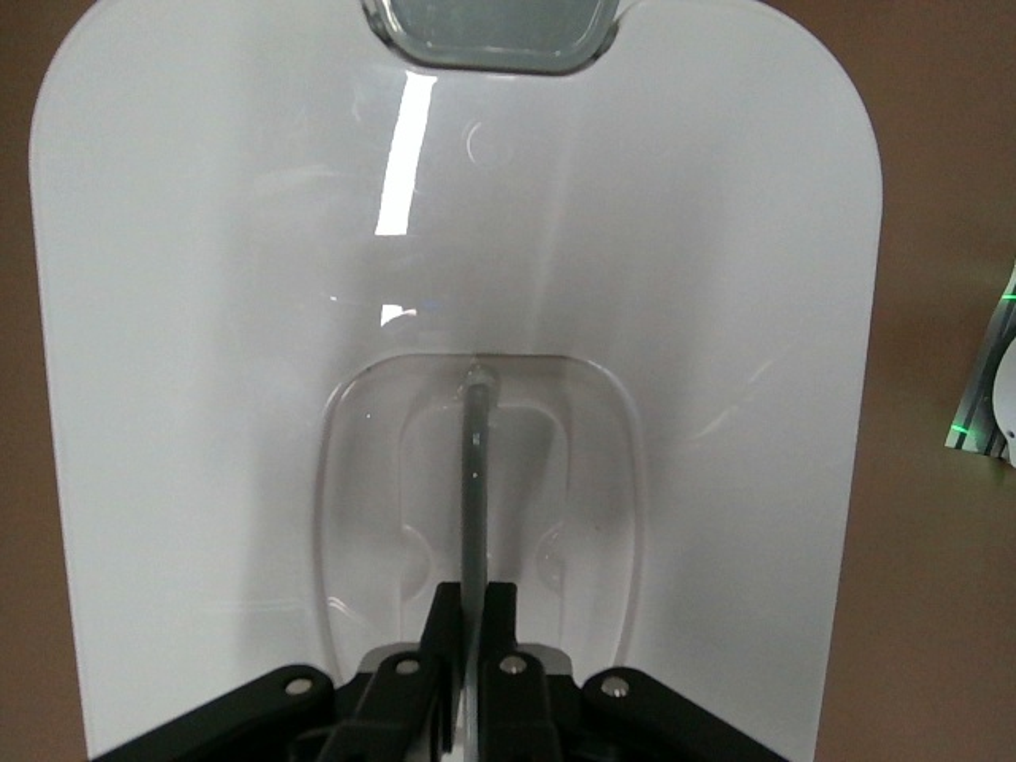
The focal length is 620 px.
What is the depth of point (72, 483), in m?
0.183
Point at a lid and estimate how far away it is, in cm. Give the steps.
Pixel: (375, 492)
Edges: (316, 516), (638, 516)
Size in pixels = 638 − 316 = 322 px
Physical size ≈ 11.3 cm
Distance = focal length × physical size ÷ size in pixels = 620 × 11.3 ÷ 322 = 21.8 cm
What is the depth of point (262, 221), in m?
0.193
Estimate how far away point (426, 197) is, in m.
0.200
